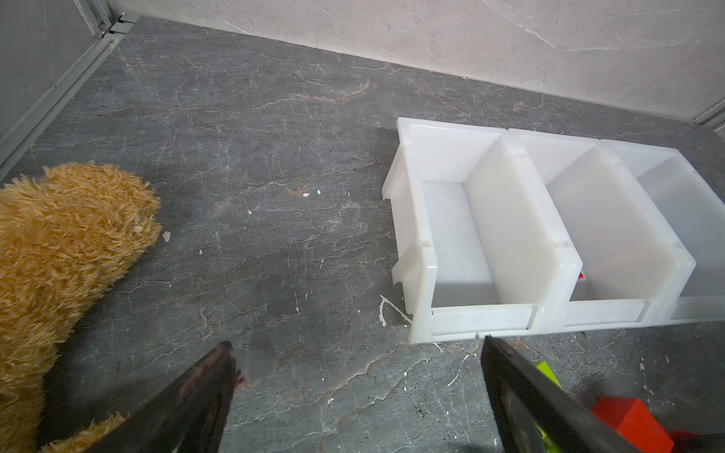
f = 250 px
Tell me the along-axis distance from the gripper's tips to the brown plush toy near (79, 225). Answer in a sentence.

Along where the gripper points, the separation between its tips and the brown plush toy near (79, 225) is 6.4 centimetres.

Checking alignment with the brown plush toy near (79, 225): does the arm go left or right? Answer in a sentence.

Aligning the TCP with the brown plush toy near (79, 225) requires a shift to the left.

